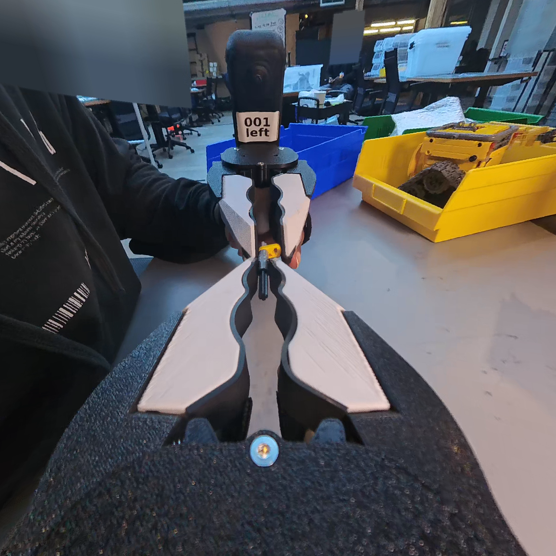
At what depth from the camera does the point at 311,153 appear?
1.471 ft

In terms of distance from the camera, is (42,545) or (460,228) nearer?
(42,545)

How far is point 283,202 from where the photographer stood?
18.9 cm

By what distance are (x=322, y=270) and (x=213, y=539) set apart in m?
0.310

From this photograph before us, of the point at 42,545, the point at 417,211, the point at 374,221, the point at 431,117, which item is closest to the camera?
the point at 42,545

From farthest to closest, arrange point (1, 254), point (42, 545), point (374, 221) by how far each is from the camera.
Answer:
point (374, 221), point (1, 254), point (42, 545)

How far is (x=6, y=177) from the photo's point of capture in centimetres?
16.8

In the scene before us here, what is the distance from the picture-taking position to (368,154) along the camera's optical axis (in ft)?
1.545

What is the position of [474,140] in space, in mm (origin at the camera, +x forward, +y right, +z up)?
(373, 272, 192)

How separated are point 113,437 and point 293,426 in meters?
0.156

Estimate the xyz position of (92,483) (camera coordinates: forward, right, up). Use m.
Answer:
(0.047, -0.036, -0.040)

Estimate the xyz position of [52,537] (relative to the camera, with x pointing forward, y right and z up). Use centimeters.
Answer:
(3.8, -3.6, -4.1)

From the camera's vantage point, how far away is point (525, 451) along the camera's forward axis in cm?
16.9

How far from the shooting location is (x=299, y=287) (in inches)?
4.30

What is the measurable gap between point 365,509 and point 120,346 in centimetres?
27.0

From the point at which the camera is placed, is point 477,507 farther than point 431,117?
No

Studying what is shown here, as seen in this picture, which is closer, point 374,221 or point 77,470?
point 77,470

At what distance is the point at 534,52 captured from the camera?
4074mm

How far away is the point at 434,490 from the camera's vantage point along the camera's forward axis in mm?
47

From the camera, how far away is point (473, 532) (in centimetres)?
4.2

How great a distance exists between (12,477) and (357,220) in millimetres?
477

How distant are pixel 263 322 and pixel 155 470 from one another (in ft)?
0.732

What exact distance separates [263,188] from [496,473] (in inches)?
10.47
